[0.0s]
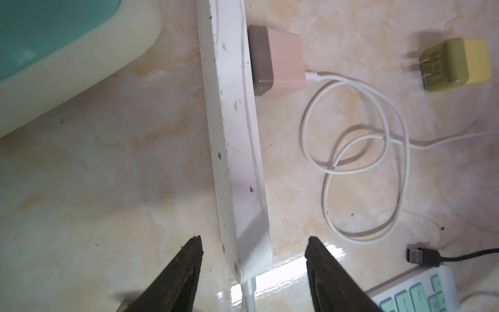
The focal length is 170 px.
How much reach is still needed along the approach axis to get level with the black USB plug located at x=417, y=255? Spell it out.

Five centimetres.

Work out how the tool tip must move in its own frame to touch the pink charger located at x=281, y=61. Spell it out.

Two centimetres right / eight centimetres up / eight centimetres forward.

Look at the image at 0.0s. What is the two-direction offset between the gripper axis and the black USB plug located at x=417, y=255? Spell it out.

Sixteen centimetres right / eight centimetres down.

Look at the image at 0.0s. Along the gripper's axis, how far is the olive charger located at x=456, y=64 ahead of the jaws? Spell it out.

Eleven centimetres.

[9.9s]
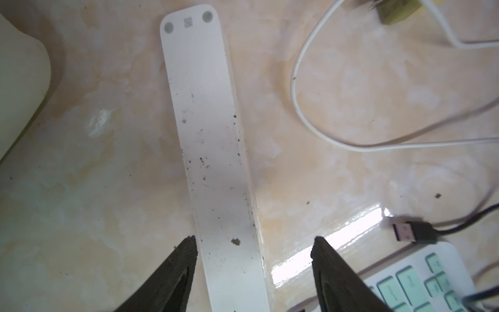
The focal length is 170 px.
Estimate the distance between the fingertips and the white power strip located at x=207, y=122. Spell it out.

Eight centimetres.

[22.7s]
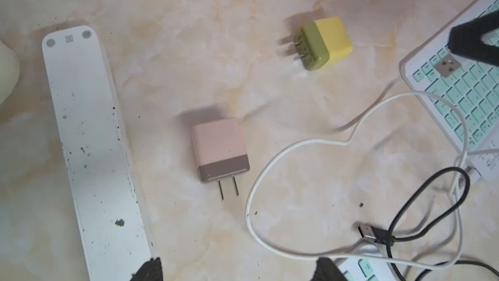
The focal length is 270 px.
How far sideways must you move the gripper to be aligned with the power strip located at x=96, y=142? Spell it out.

Ten centimetres left.

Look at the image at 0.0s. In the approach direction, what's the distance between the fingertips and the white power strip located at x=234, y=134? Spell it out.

Four centimetres.

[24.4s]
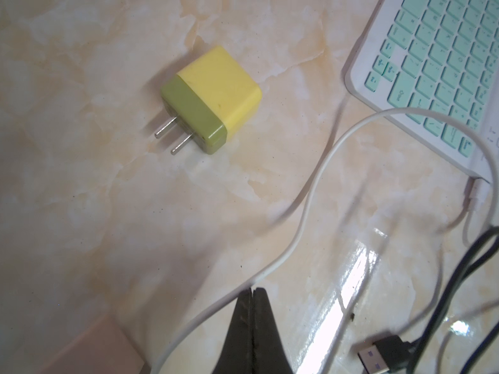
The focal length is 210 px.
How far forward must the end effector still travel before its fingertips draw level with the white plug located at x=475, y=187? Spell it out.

Eight centimetres.

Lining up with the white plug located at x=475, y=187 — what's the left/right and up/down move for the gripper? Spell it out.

Eighteen centimetres right / one centimetre up.

